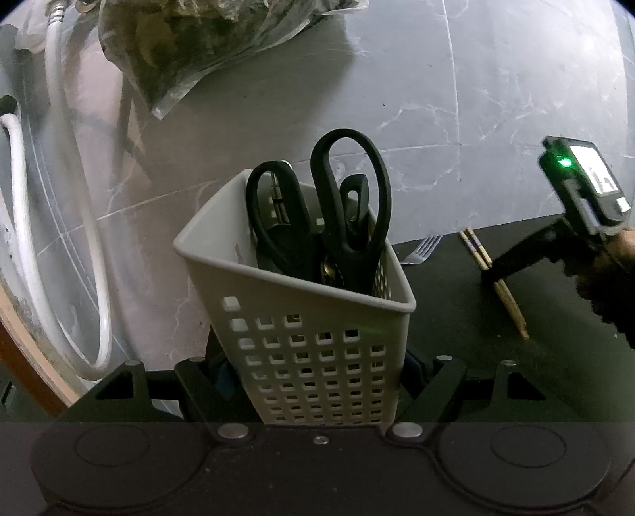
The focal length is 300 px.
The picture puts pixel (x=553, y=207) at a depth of 45.4 cm.
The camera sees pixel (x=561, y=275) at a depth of 30.3 cm.
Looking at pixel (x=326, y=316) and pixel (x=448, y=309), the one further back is pixel (x=448, y=309).
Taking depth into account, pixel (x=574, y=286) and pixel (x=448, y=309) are 19.5 cm apart.
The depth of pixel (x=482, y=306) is 28.8 cm.
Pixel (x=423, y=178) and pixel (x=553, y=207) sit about 33.1 cm from each other.
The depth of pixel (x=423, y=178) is 38.9 cm.
